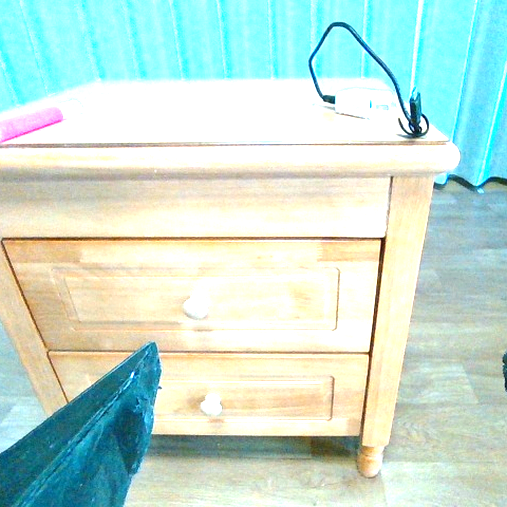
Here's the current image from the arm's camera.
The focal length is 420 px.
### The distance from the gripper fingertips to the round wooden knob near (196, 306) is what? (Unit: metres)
0.340 m

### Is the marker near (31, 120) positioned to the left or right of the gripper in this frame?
left

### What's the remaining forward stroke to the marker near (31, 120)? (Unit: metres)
0.328 m

